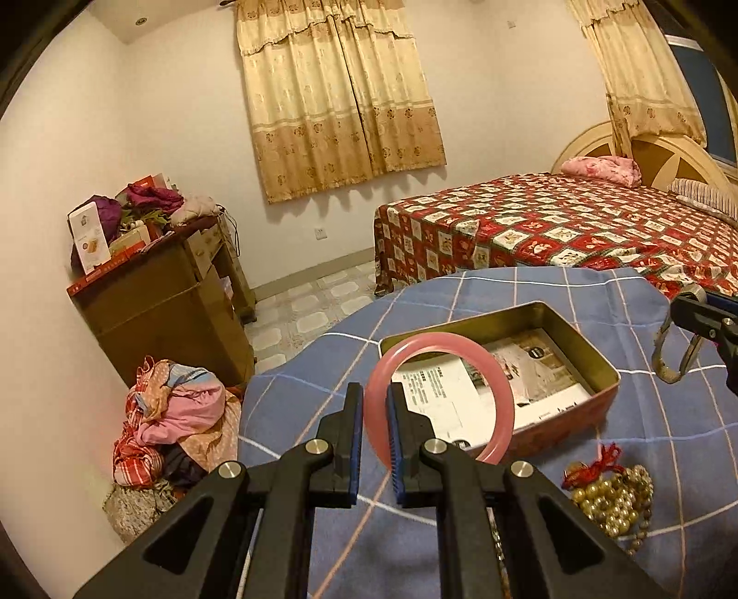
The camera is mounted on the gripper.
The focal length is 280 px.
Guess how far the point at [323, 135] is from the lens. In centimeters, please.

176.5 centimeters.

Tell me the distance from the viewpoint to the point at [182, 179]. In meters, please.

1.566 meters.

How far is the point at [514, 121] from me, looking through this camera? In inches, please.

84.8 inches.

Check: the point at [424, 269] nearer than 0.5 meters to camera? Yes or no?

No.

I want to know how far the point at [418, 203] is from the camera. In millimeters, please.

1203 millimeters.

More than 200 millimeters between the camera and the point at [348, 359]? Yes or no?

Yes.

